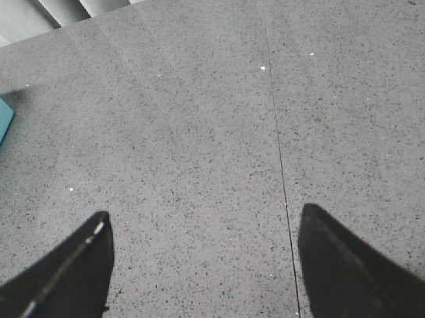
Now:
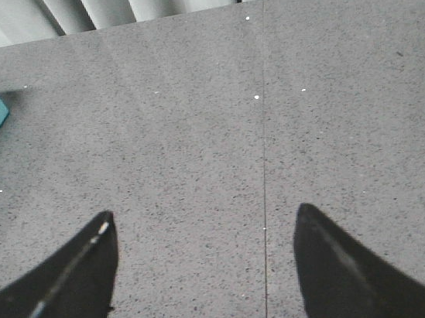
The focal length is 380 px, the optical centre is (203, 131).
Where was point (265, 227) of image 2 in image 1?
[285, 202]
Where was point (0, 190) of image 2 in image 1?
[15, 193]
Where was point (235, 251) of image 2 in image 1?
[258, 230]
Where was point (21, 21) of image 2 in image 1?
[14, 18]
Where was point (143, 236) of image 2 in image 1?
[162, 224]
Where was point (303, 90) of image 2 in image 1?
[312, 54]
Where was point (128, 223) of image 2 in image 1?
[145, 213]
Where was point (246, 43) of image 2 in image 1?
[246, 12]
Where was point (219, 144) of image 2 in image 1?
[229, 121]
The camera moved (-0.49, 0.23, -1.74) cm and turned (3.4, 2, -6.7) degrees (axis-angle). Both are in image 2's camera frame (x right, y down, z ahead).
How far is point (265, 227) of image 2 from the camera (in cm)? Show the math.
Same point in image 1: (285, 202)
Lens distortion: small
Without the rotation = (285, 202) rotated by (-3.4, -2, 6.7) degrees = (262, 233)
Parallax in y = 233 − 227 = 6 px, too small to triangulate
Depth ≈ 37.3 cm
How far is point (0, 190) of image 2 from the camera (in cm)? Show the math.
Same point in image 1: (15, 193)
Lens distortion: small
Without the rotation = (15, 193) rotated by (-3.4, -2, 6.7) degrees = (-11, 194)
Parallax in x = -11 − 0 = -11 px
Pixels from centre = -11 − 203 = -214 px
Depth = (focal length × move right − pixels from centre × move ahead) / parallax = (380 × (-0.49) − (-214) × (-1.74)) / (-11) = (-186.2 − 372.36) / (-11) = -558.56 / (-11) = 50.8 cm
